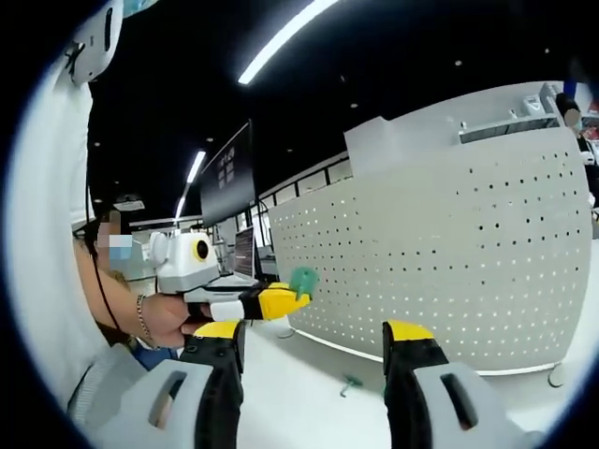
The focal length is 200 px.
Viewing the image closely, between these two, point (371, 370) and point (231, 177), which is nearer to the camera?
point (371, 370)

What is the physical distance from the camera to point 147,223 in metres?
4.672

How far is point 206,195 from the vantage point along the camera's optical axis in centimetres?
101.5

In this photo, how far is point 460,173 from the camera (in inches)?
8.06

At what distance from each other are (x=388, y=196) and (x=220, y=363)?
304 millimetres

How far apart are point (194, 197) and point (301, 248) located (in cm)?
515.2

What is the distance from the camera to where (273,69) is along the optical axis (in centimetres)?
170.2

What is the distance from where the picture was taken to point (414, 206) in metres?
0.266

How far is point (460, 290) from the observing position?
217 mm

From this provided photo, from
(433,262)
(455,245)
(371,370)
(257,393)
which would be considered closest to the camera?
(455,245)

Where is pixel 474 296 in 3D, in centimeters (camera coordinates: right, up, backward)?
(23.6, -9.5, -20.1)

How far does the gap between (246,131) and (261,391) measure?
2.767 ft

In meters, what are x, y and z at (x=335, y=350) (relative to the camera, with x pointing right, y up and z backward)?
(0.060, -0.288, -0.408)

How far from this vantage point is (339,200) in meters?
0.371

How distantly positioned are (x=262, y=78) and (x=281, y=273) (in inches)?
93.04

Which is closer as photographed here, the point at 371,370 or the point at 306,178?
the point at 371,370

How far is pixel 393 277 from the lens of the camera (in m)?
0.303

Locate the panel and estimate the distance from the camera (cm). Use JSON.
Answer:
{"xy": [450, 261], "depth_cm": 23.0}
